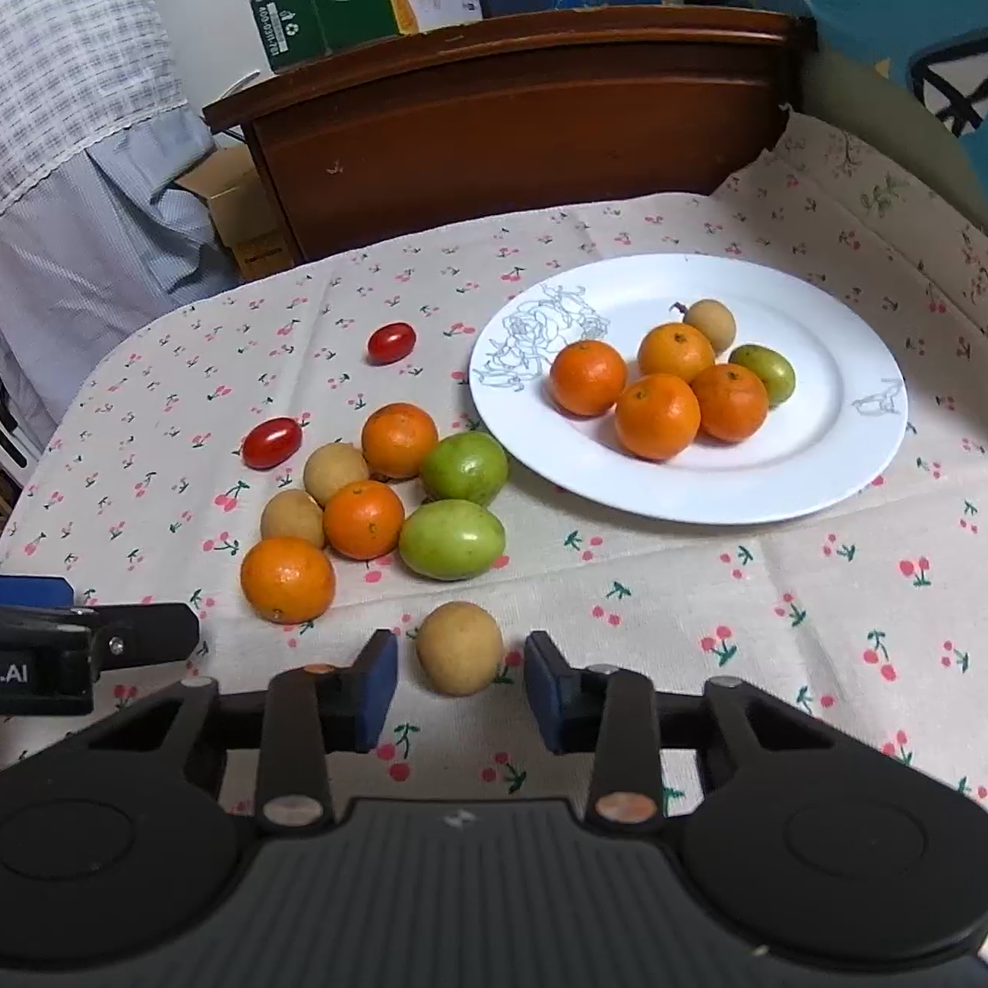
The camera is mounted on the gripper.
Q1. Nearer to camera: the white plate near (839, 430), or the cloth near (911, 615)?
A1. It looks like the cloth is nearer.

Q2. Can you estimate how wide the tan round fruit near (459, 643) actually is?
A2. The tan round fruit near (459, 643): about 0.025 metres.

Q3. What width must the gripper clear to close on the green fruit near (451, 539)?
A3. roughly 0.036 metres

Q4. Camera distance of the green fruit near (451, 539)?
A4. It's 0.186 metres away.

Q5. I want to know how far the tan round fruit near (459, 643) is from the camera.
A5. I'd estimate 0.152 metres.

